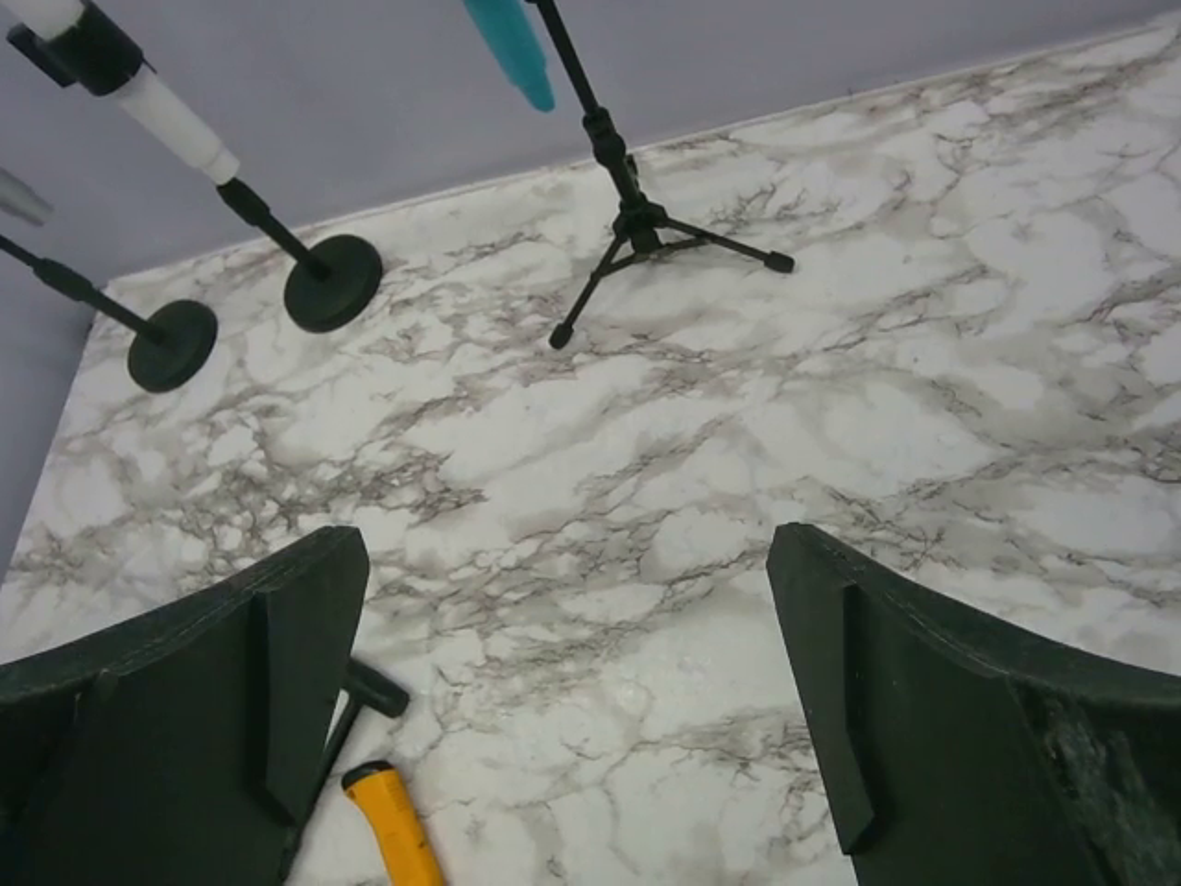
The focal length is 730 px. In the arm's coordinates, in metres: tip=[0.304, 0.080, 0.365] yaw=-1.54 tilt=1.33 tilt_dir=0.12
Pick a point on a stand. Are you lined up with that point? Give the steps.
Stand: at (641, 220)
Where the gripper would land if lowered straight down: (774, 709)
Offset right in the picture ≈ -0.051 m
Offset up in the picture ≈ 0.347 m
Picture right, in the arm's axes = (cos(yaw), sin(yaw)) = (cos(-1.54), sin(-1.54)) = (0.031, -1.000)
Picture up, in the arm's axes = (-sin(yaw), cos(yaw)) = (1.000, 0.031)
Move = offset right × picture right + offset up × picture up = -0.051 × (0.031, -1.000) + 0.347 × (1.000, 0.031) = (0.345, 0.062) m
Goal = tip + move = (0.304, 0.080) + (0.345, 0.062) = (0.649, 0.142) m
Length of the move = √(0.345² + 0.062²) = 0.351 m
Lined up (within 0.02 m)? 0.351 ≥ 0.02, so no
